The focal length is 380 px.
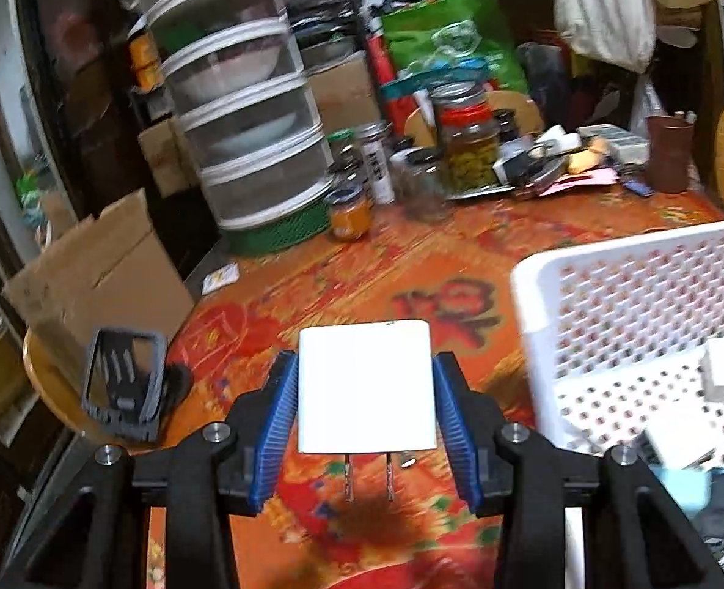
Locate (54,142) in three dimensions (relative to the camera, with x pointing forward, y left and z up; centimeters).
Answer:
(64.6, 78.0, 35.7)

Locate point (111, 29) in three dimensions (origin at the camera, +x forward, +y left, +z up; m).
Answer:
(0.811, 0.858, 0.865)

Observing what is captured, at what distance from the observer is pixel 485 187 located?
57.9 centimetres

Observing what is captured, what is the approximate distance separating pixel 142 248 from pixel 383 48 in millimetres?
982

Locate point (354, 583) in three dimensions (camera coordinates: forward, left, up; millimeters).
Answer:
(196, 5, -195)

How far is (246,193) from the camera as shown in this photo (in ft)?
1.96

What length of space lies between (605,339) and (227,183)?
1.912ft

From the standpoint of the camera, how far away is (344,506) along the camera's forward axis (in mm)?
250

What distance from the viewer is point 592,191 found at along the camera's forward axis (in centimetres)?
51.6

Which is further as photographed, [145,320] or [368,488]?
[145,320]

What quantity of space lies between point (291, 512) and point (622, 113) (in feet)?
3.45

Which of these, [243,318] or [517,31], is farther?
[517,31]

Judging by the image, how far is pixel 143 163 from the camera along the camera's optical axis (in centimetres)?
101.5

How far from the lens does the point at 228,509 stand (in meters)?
0.06

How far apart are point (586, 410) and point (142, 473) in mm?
280

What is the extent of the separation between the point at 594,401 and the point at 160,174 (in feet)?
4.02

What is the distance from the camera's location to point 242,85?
510 mm

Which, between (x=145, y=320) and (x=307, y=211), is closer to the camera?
(x=145, y=320)

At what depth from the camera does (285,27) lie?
51.7 cm

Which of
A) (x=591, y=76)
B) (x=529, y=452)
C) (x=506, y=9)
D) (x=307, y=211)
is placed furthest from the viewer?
(x=506, y=9)

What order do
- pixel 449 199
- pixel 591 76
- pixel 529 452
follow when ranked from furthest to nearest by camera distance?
pixel 591 76 > pixel 449 199 > pixel 529 452

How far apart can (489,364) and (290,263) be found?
369 mm

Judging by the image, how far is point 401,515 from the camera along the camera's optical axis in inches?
9.19
